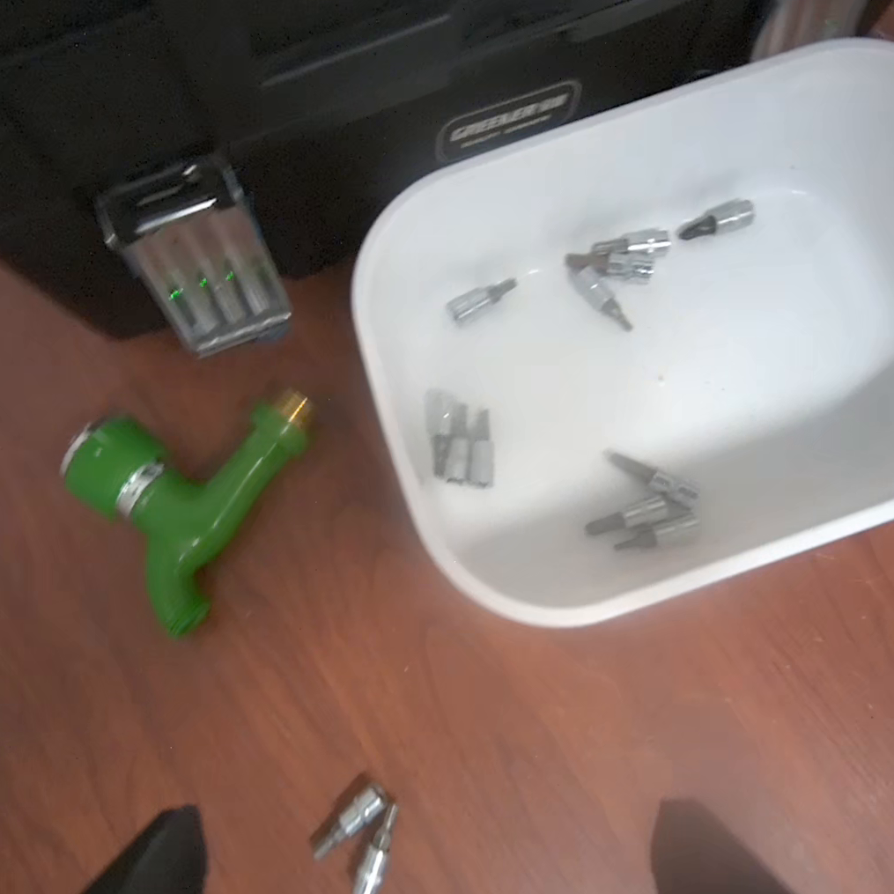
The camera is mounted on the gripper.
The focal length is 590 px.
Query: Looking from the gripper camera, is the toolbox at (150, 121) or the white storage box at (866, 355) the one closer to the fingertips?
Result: The toolbox
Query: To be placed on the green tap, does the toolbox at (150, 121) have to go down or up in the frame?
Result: Down
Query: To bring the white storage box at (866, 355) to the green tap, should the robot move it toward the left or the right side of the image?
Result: Left
